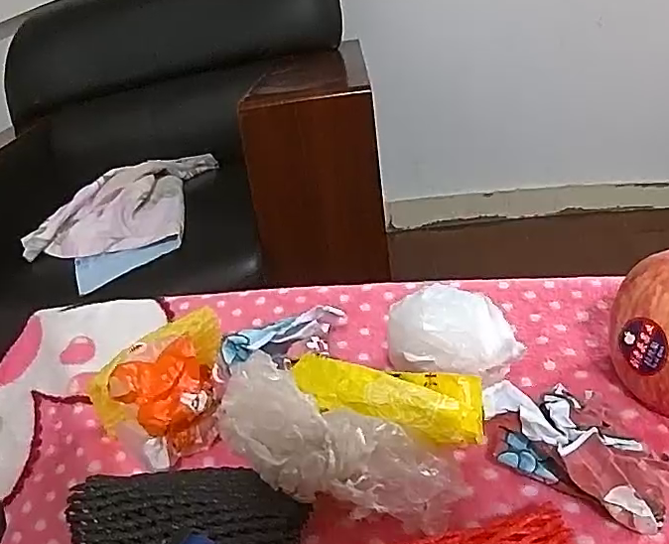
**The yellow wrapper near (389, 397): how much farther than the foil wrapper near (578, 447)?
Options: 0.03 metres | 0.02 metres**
0.03 metres

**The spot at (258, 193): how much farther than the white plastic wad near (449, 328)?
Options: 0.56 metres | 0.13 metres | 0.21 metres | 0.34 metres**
0.56 metres

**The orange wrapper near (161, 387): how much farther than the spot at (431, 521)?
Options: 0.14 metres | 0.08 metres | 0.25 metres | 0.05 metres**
0.05 metres

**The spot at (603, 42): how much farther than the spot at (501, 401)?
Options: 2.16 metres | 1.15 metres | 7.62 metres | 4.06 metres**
1.15 metres

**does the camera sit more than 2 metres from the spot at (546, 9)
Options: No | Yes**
No

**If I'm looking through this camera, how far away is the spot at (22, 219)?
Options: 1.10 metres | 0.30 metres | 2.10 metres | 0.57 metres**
1.10 metres

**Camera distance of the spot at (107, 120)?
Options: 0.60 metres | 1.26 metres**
1.26 metres

